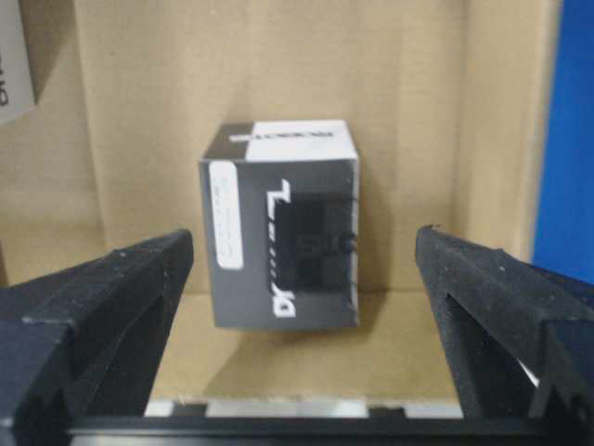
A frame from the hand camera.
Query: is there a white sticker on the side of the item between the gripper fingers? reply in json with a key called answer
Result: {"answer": "yes"}
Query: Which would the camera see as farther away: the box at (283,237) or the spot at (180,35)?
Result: the spot at (180,35)
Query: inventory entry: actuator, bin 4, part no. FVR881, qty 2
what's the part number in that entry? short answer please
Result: FVR881
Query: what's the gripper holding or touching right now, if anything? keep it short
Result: nothing, the fingers are open
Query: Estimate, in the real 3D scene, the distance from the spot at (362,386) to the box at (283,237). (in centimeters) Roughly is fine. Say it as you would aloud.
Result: six centimetres
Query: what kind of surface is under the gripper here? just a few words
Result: brown cardboard
